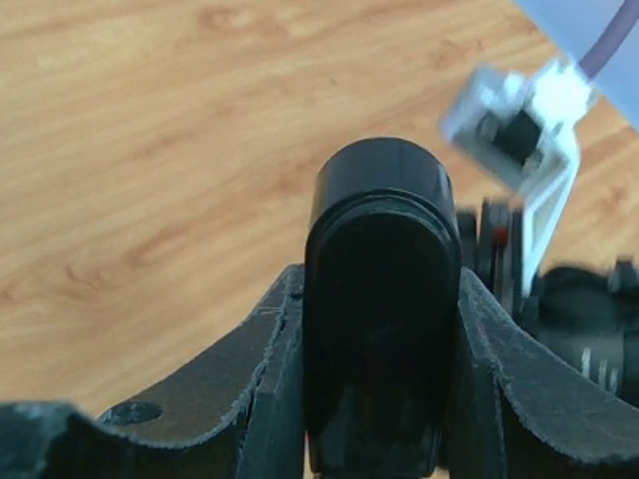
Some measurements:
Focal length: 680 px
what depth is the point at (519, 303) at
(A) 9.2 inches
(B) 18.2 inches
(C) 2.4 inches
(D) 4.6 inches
A

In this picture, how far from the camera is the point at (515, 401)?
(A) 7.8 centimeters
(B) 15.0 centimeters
A

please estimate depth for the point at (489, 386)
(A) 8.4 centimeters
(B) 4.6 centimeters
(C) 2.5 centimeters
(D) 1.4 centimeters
A

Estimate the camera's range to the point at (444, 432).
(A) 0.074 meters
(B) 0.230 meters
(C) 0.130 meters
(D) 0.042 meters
C

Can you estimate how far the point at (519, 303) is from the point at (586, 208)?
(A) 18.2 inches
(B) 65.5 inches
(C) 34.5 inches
A

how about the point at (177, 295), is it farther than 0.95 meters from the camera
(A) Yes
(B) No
B

